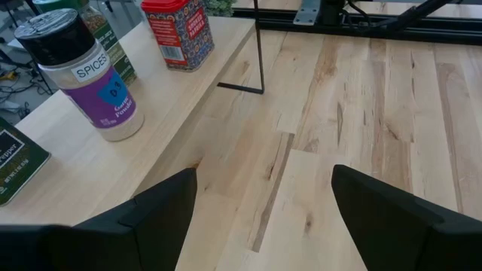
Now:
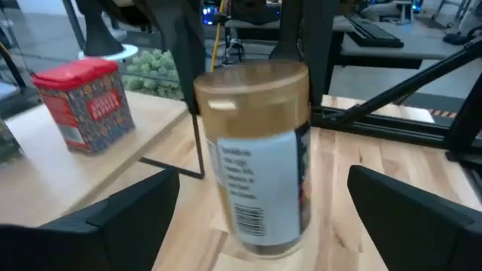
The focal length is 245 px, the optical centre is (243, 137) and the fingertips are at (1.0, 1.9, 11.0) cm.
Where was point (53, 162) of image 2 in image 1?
[160, 79]
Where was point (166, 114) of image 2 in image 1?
[236, 33]
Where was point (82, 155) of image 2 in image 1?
[182, 71]
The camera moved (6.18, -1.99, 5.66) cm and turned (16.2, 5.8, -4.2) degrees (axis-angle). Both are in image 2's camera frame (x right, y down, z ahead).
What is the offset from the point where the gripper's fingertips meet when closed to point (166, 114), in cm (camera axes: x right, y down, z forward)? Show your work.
Same point in image 1: (236, 33)
Lens distortion: small
Corrected for the turn = (236, 33) rotated by (-16.2, -5.8, 4.2) degrees = (217, 106)
Parallax in x = 217 - 166 = 51 px
Pixels from centre = 217 - 243 = -26 px
Depth = (focal length * move right - pixels from centre * move ahead) / parallax = (245 * 6.18 - (-26) * 5.66) / 51 = (1514.1 - (-147.16)) / 51 = 1661.26 / 51 = 32.6 cm
Right of the camera = (x - centre x) * depth / focal length = (166 - 243) * 32.6 / 245 = -10.2 cm
Down from the camera = (y - centre y) * depth / focal length = (114 - 137) * 32.6 / 245 = -3.1 cm
From the fingertips = (right, down, depth) - fingertips = (-10.2, -3.1, 32.6) - (1.0, 1.9, 11.0) = (-11.2, -5.0, 21.6) cm
Would closing now pinch that exact spot? no
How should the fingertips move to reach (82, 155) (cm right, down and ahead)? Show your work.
Same point in image 1: (182, 71)
Lens distortion: small
Corrected for the turn = (182, 71) rotated by (-16.2, -5.8, 4.2) degrees = (160, 136)
Parallax in x = 160 - 82 = 78 px
Pixels from centre = 160 - 243 = -83 px
Depth = (focal length * move right - pixels from centre * move ahead) / parallax = (245 * 6.18 - (-83) * 5.66) / 78 = (1514.1 - (-469.78)) / 78 = 1983.88 / 78 = 25.4 cm
Right of the camera ~ -16.9 cm
Down from the camera ~ 1.8 cm
From the fingertips = (right, down, depth) - fingertips = (-16.9, 1.8, 25.4) - (1.0, 1.9, 11.0) = (-17.9, -0.1, 14.4) cm
Would closing now pinch that exact spot? no
